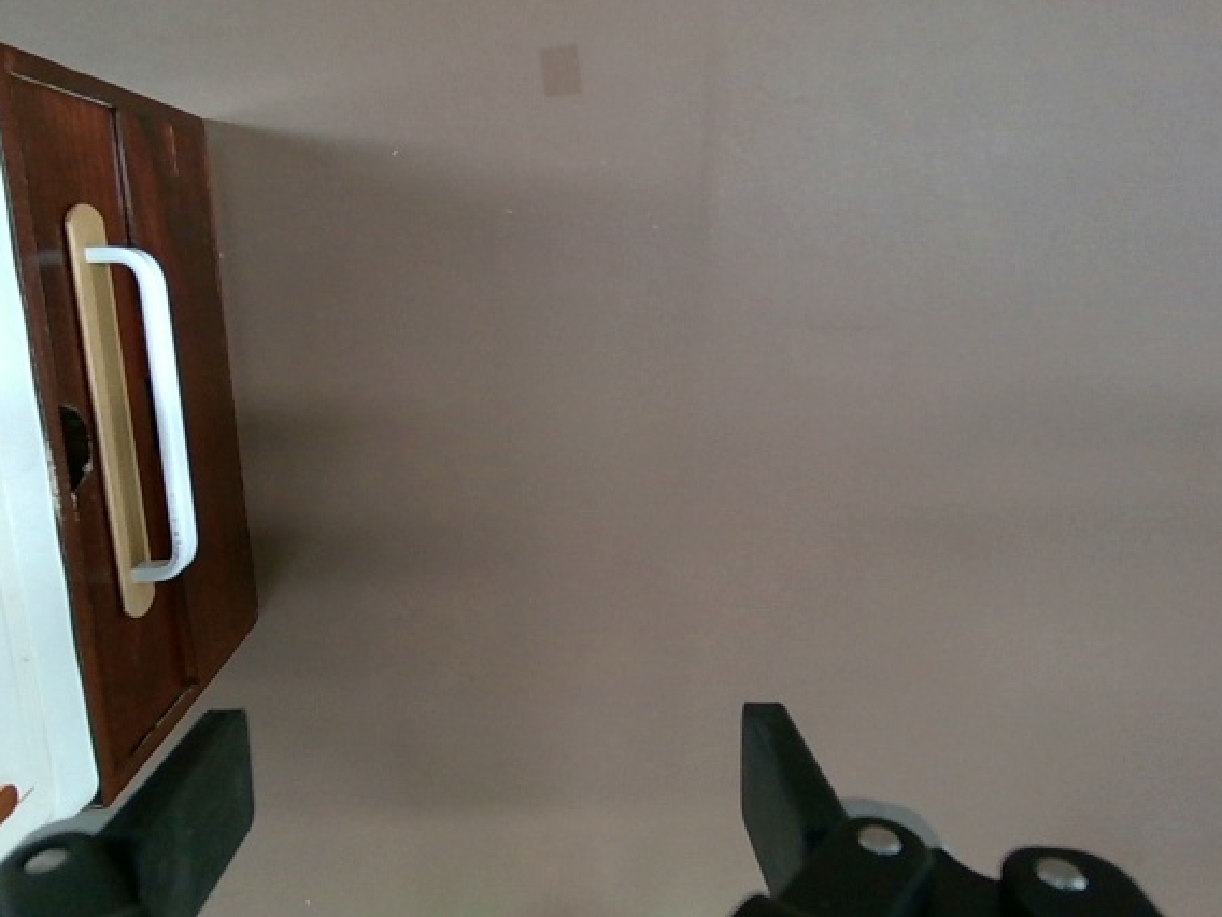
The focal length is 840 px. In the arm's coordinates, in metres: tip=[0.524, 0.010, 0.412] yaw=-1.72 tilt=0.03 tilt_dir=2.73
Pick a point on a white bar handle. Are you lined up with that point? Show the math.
White bar handle: at (143, 265)
Spot straight below the gripper: (535, 373)
Error right in the image ≈ -0.184 m
Error up in the image ≈ 0.076 m
Image right, in the arm's axes = (cos(yaw), sin(yaw)) = (cos(-1.72), sin(-1.72)) = (-0.149, -0.989)
Image up, in the arm's axes = (-sin(yaw), cos(yaw)) = (0.989, -0.149)
Move = error right × image right + error up × image up = -0.184 × (-0.149, -0.989) + 0.076 × (0.989, -0.149) = (0.103, 0.171) m
New position = tip + move = (0.524, 0.010) + (0.103, 0.171) = (0.627, 0.181) m
Length of the move = √(0.103² + 0.171²) = 0.200 m
Lined up (within 0.02 m)? 0.200 ≥ 0.02, so no
